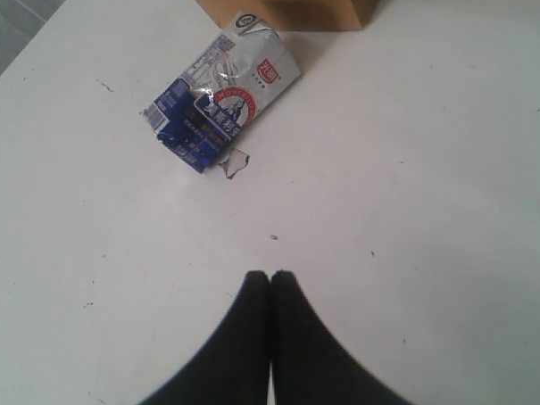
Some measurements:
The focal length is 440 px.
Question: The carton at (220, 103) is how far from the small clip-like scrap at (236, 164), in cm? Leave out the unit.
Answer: 4.4

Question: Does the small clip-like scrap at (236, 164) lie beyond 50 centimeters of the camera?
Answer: No

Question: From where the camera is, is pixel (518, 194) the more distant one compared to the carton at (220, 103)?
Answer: No

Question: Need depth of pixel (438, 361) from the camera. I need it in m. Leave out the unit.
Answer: 0.189

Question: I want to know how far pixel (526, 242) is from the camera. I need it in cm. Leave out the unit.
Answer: 19.2

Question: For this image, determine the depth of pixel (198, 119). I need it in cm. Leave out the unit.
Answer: 28.0

